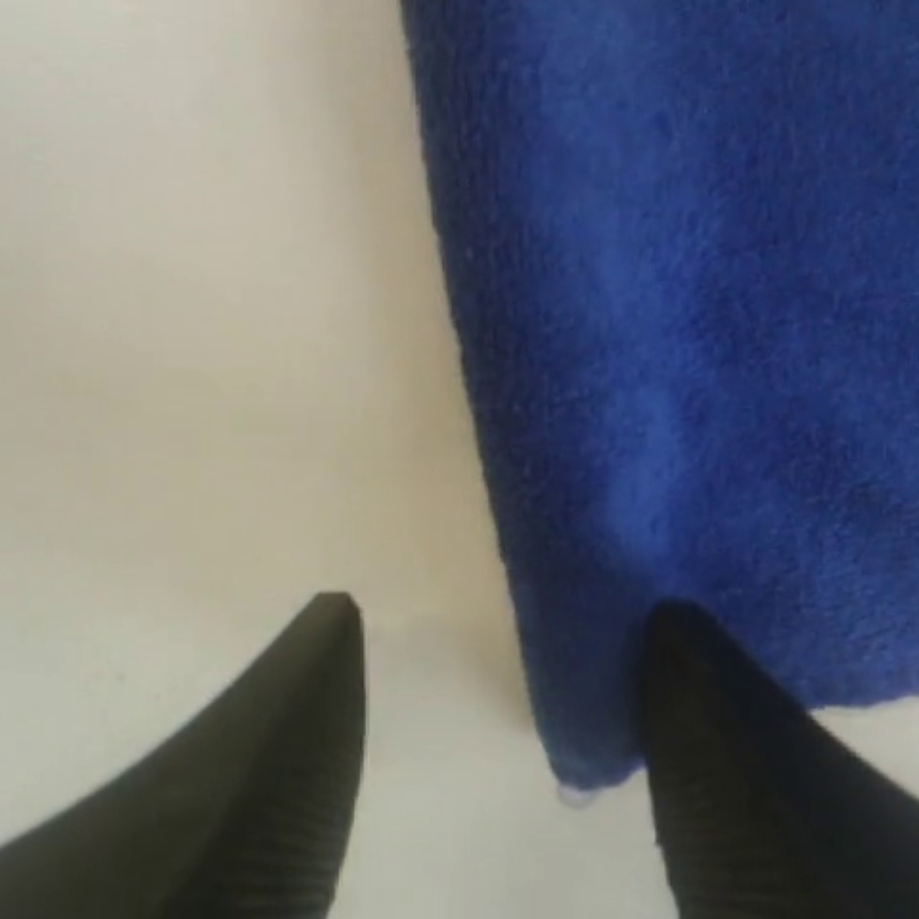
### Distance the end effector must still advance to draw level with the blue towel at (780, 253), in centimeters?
~2.4cm.

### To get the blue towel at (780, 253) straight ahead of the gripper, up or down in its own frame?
Up.

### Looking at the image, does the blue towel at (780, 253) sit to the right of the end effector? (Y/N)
Y.

